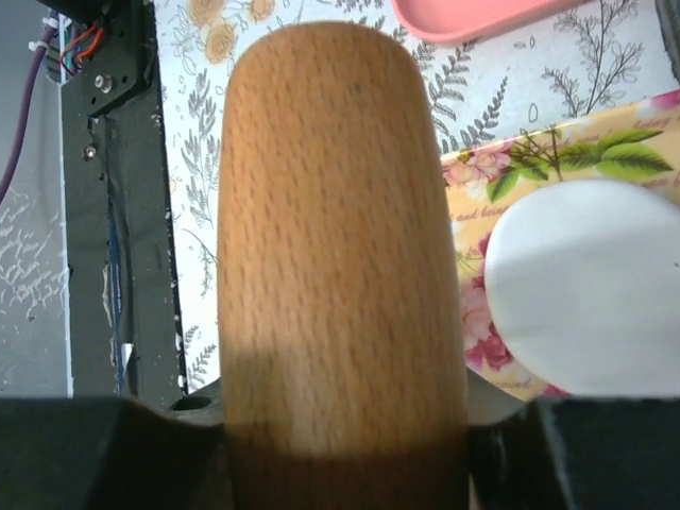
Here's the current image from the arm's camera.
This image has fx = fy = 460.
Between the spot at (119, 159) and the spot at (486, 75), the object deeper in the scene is the spot at (119, 159).
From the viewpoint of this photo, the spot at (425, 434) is 55mm away.
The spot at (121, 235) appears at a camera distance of 348mm.
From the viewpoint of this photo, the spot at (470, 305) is 203mm away.
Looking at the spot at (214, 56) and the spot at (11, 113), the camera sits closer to the spot at (214, 56).
